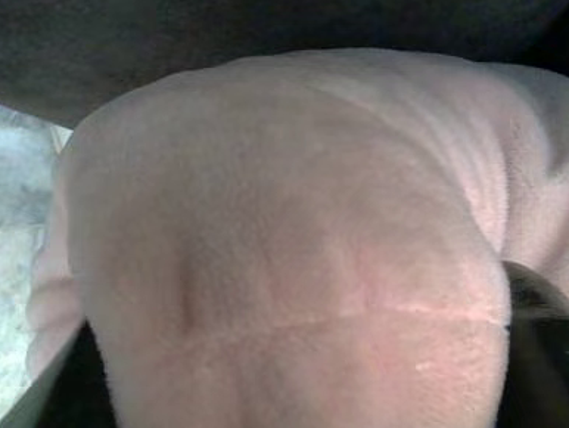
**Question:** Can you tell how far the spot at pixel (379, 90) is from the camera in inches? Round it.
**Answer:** Around 4 inches

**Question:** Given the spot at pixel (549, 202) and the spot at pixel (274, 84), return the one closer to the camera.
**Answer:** The spot at pixel (274, 84)

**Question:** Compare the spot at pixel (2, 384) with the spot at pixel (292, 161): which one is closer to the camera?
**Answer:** The spot at pixel (292, 161)

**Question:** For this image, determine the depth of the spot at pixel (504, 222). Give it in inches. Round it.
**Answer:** Around 4 inches

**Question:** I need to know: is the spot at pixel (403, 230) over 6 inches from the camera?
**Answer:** No

